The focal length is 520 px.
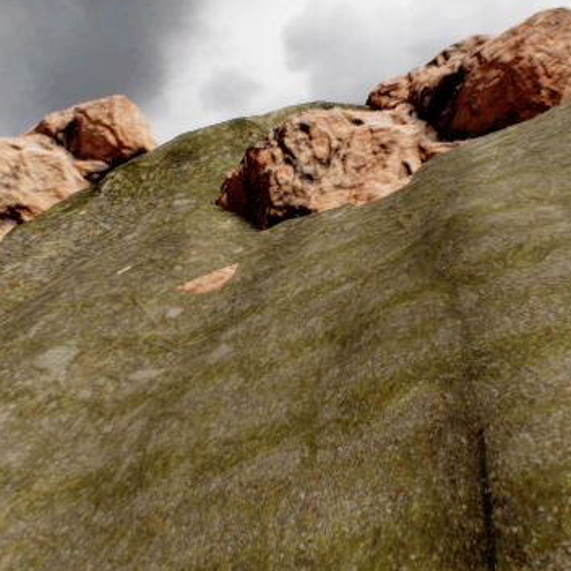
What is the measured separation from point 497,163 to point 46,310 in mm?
22730

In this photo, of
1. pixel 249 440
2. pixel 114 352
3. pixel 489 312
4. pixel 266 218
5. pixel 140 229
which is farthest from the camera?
pixel 140 229

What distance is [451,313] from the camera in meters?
11.0

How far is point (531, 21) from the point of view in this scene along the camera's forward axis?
24877 mm

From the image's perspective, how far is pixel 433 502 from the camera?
7.40 m

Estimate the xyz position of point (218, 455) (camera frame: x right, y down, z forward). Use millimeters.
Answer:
(-1427, 3657, 11993)

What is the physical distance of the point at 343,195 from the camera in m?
26.9

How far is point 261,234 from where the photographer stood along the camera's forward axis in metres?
28.5

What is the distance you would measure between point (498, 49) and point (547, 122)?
7837mm

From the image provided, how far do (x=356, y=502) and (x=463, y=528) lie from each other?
2046mm

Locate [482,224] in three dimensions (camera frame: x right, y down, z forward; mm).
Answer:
(5288, -1663, 13404)

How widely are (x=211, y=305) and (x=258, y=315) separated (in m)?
4.46

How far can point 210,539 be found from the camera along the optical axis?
32.0 feet

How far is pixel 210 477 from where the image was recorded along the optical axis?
11.4 m

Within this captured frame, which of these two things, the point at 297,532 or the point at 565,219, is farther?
the point at 565,219

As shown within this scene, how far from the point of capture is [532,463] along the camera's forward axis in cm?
674

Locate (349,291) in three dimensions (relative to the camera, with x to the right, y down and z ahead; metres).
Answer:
(2.03, 0.11, 16.01)

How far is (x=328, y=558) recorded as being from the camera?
25.6 feet

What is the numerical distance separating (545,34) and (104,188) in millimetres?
40122

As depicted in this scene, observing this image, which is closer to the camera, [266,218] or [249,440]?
[249,440]

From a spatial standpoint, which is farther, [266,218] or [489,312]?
[266,218]

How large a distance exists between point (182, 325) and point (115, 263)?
38.6 ft

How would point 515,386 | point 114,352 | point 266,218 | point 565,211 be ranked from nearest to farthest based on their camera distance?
point 515,386 < point 565,211 < point 114,352 < point 266,218
